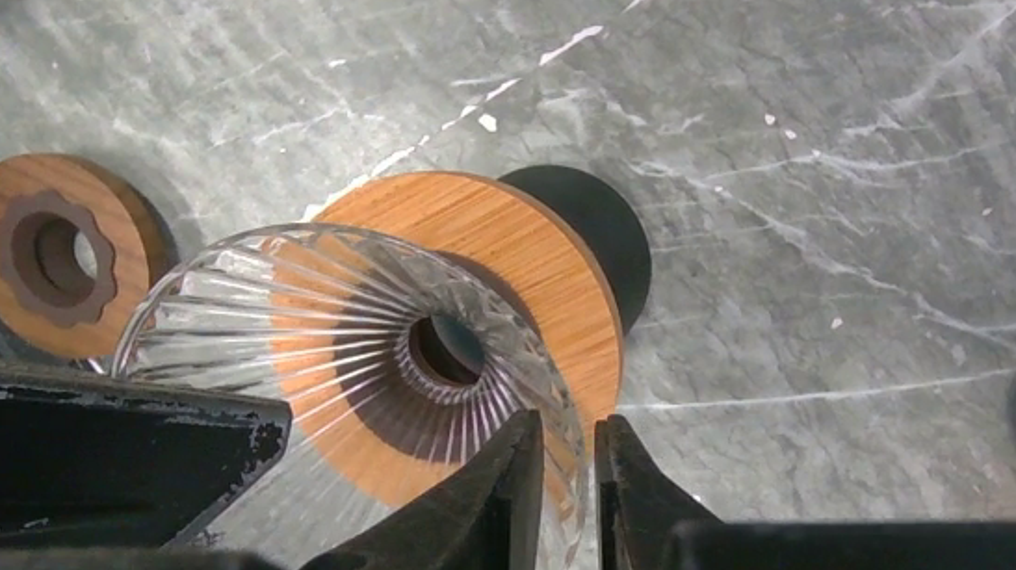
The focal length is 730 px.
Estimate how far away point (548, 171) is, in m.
0.317
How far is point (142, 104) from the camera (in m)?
0.348
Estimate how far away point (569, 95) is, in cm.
31.5
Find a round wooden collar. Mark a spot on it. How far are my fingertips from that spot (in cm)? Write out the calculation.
Where the fingertips would meet: pixel (583, 417), depth ≈ 14.9 cm
Round wooden collar: pixel (51, 199), depth ≈ 33.9 cm
Forward = object depth − fingertip depth = 33.9 − 14.9 = 19.0 cm
Right of the fingertips ≈ -25.4 cm
Down from the fingertips ≈ -8.0 cm
Total distance = √(forward² + right² + down²) = √(19.0² + (-25.4)² + (-8.0)²) = 32.7 cm
